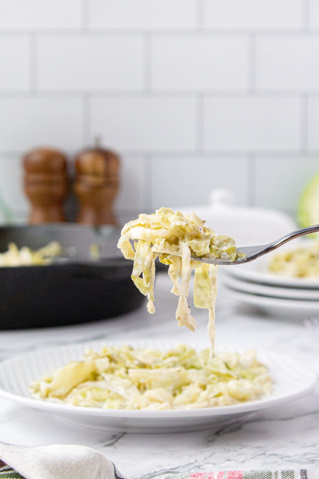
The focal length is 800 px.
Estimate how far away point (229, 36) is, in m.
1.08
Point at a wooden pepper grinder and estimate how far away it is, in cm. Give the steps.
Pixel: (96, 185)
Endpoints: (95, 225), (97, 139)
Span in the image = √((97 - 95)² + (225 - 139)²) = 86 px
True span ≈ 11.1 cm
Distance from the camera = focal length · true span / span in the image = 800 · 11.1 / 86 = 103.3 cm
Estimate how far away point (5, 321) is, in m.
0.71
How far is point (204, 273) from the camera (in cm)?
59.6
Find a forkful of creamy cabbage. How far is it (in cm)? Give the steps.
Pixel: (179, 259)
Endpoints: (139, 215), (214, 344)
Span in the image = √((214 - 139)² + (344 - 215)²) = 149 px
True span ≈ 10.7 cm
Distance from the camera = focal length · true span / span in the image = 800 · 10.7 / 149 = 57.4 cm
